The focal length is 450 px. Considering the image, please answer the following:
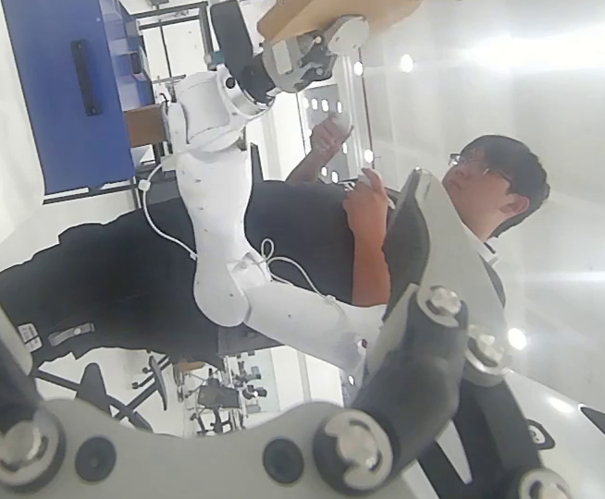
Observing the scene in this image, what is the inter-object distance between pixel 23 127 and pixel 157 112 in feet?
1.026

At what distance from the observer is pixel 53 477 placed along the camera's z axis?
2.28 inches

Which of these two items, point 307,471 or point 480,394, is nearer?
point 307,471

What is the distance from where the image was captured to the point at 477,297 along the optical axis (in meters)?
0.103

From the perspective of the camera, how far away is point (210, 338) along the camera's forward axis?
903 millimetres

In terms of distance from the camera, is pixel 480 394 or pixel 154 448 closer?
pixel 154 448

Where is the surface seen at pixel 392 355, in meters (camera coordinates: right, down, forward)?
(0.015, 0.018, 0.088)

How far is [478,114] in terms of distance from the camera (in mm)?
6315

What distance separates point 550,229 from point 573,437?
601.5cm

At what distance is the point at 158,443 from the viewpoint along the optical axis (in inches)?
2.55

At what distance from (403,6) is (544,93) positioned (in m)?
6.012

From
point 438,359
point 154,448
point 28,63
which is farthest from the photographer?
point 28,63

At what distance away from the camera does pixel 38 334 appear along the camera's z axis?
2.965 feet

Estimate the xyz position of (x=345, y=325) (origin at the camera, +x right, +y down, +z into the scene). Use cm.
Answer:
(5.7, 10.5, 69.5)

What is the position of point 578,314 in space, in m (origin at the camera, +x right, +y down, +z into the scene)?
(2.957, 0.666, 5.721)

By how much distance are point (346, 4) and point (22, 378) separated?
16.64 inches

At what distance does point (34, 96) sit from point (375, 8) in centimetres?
58.3

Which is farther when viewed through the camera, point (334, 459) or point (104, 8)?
point (104, 8)

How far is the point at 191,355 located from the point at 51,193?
42.5 cm

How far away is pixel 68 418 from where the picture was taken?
2.54 inches

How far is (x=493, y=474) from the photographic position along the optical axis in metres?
0.088

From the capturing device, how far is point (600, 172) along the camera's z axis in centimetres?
535.3

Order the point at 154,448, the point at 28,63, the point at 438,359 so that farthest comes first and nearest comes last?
the point at 28,63 → the point at 438,359 → the point at 154,448
